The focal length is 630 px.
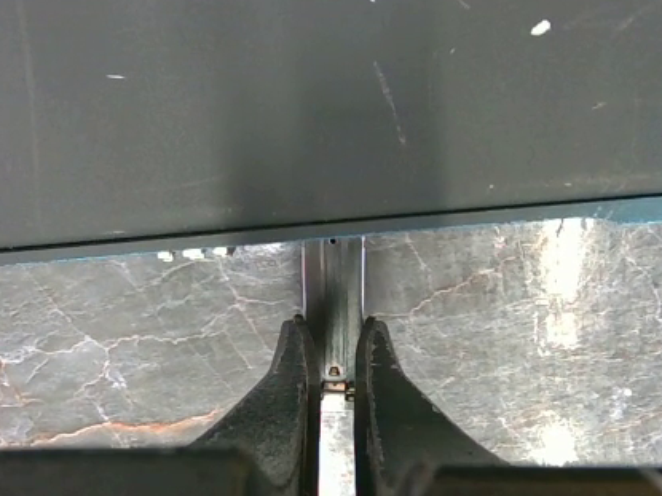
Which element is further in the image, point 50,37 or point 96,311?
point 96,311

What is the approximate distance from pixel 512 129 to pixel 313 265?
0.06 m

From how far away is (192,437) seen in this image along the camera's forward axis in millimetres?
179

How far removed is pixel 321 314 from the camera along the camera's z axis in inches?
5.68

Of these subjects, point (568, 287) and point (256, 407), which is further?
point (568, 287)

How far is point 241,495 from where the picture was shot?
0.114ft

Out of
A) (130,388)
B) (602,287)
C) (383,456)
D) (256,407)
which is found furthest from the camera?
(130,388)

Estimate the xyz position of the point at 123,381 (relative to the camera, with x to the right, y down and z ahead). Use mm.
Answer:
(-57, 37, 173)

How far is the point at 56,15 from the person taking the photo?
3.70 inches

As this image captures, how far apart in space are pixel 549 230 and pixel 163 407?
11.4cm

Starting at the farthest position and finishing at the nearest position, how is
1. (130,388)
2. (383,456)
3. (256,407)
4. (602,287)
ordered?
1. (130,388)
2. (602,287)
3. (256,407)
4. (383,456)

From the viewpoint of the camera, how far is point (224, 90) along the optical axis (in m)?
0.10

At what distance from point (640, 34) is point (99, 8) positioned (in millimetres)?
79

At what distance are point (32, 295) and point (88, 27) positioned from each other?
9.3 centimetres

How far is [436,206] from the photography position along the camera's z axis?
101 millimetres

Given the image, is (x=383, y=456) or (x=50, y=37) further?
(x=50, y=37)

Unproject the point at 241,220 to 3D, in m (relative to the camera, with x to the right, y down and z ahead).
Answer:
(-0.015, -0.004, 0.105)

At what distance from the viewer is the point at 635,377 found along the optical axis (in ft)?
0.53

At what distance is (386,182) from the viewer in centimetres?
10.0

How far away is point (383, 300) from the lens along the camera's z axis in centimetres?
15.7

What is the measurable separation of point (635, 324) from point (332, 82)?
10.7cm

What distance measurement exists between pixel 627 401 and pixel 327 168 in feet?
0.38

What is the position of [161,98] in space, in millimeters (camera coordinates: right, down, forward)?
(-26, -23, 98)
